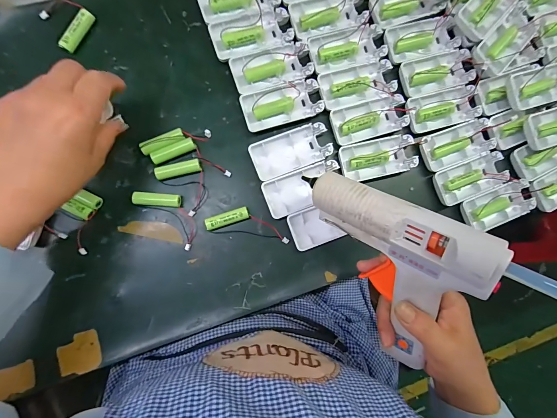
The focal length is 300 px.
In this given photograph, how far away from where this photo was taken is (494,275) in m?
0.199

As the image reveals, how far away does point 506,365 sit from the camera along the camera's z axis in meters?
1.124

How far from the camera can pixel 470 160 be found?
1.170 feet

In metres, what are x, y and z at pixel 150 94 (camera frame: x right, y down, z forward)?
(-0.147, -0.132, 0.368)

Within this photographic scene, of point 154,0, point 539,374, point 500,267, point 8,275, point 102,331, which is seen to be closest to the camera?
point 500,267

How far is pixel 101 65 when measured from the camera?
0.369 metres

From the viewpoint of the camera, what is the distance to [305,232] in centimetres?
35.3

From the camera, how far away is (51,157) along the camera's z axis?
25.5cm

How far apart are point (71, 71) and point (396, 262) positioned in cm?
32.3

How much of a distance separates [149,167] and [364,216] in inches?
9.91

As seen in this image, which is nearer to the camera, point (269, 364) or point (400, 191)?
point (269, 364)

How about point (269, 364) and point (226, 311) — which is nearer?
point (269, 364)

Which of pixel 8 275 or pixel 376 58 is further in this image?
pixel 376 58

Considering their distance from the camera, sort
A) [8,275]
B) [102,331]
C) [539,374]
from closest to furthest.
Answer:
[8,275], [102,331], [539,374]

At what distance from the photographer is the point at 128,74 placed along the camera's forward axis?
0.370 meters

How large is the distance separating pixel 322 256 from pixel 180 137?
216mm

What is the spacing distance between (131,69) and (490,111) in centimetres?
44.4

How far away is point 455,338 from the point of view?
0.795ft

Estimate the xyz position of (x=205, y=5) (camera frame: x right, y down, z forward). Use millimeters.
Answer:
(-82, -236, 369)

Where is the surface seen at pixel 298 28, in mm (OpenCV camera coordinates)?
(26, -217, 372)

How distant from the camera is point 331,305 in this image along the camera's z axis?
0.442 meters

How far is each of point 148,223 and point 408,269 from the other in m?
0.285

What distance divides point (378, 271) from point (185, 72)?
31.8 cm
